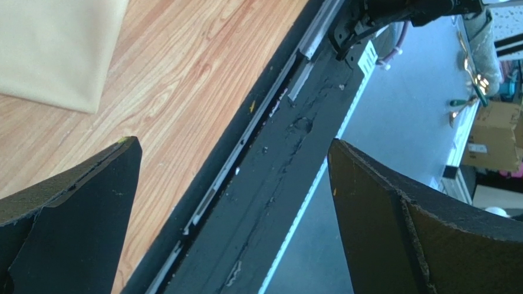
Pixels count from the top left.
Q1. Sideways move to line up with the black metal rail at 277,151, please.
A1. Approximately 4.6cm to the right.

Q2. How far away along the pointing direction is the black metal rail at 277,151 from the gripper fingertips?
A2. About 14.8cm, forward only.

